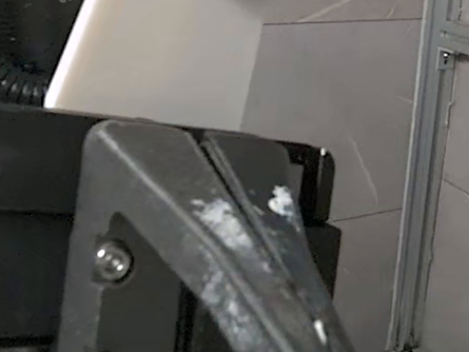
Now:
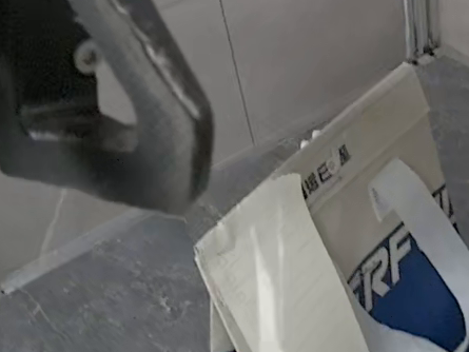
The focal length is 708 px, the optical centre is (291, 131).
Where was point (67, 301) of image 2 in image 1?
out of view
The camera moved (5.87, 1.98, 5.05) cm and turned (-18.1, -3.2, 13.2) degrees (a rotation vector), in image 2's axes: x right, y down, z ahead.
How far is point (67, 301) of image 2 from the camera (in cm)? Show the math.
Same point in image 1: out of view, so can't triangulate
Depth by eye ≈ 72.1 cm
